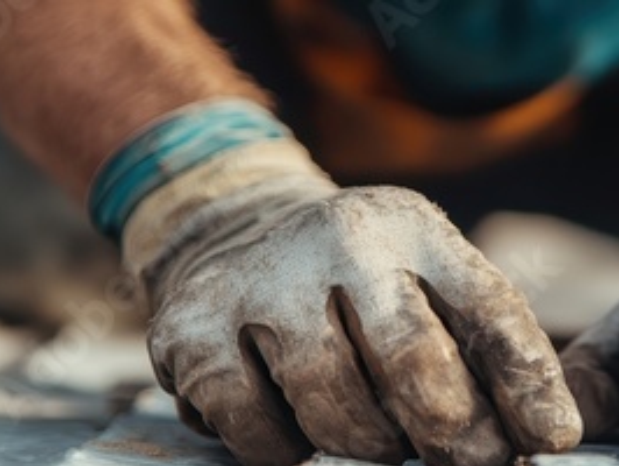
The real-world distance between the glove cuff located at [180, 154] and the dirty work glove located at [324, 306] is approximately 16cm.
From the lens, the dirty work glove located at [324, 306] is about 72cm away.
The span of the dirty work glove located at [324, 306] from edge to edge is 11cm.
